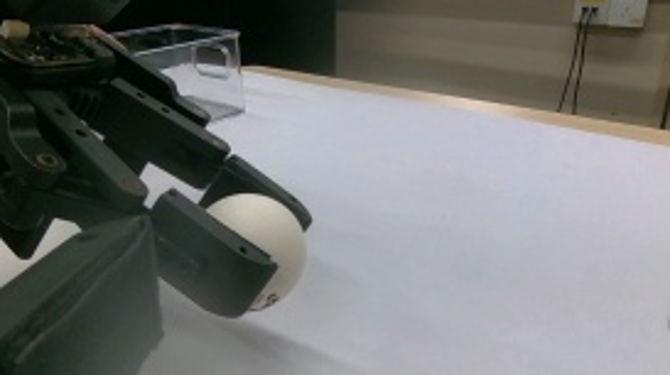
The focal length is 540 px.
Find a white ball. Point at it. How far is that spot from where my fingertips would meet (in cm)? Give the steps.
Where the fingertips would meet: at (407, 229), depth ≈ 11.2 cm
White ball: at (256, 216), depth ≈ 17.6 cm
Ahead = object depth - fingertip depth = 17.6 - 11.2 = 6.4 cm
Right of the fingertips ≈ -4.5 cm
Down from the fingertips ≈ 0.0 cm
Straight-line distance = √(ahead² + right² + down²) = √(6.4² + (-4.5)² + 0.0²) = 7.8 cm
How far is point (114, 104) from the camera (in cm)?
19.6
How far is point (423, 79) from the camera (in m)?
1.798
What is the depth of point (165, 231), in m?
0.154
